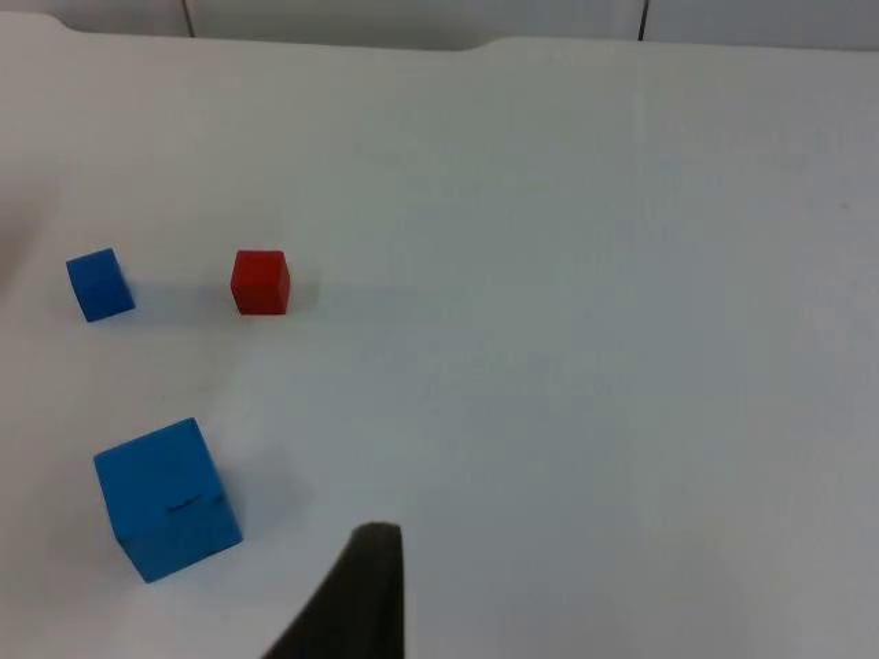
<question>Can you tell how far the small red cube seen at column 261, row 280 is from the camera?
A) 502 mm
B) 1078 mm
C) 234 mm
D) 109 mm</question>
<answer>A</answer>
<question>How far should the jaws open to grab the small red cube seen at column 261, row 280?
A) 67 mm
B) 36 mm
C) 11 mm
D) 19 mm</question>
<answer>B</answer>
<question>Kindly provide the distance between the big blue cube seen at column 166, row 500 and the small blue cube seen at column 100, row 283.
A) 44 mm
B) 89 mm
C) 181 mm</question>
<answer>C</answer>
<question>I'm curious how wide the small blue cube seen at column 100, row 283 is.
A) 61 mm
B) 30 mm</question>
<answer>B</answer>
